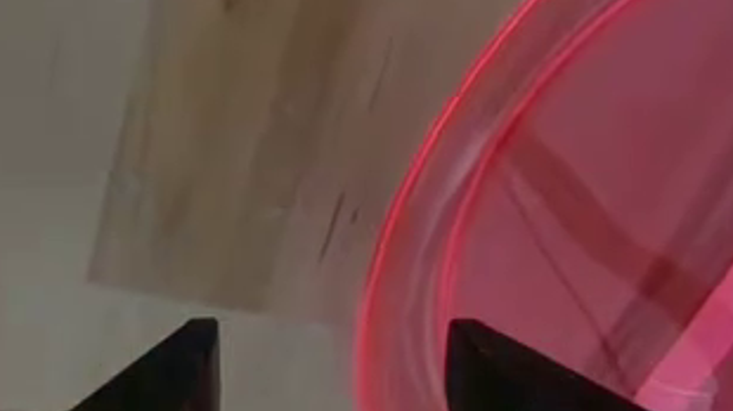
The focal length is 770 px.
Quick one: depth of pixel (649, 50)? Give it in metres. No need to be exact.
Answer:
0.12
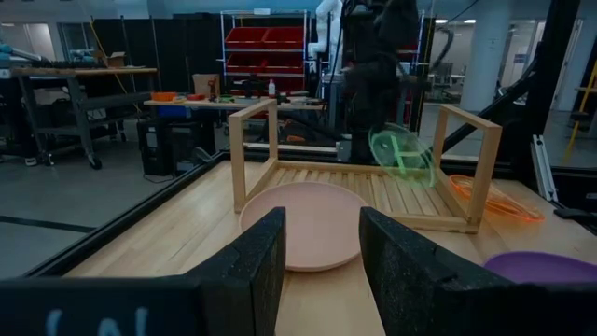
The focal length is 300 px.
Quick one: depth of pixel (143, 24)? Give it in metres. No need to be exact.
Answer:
3.80
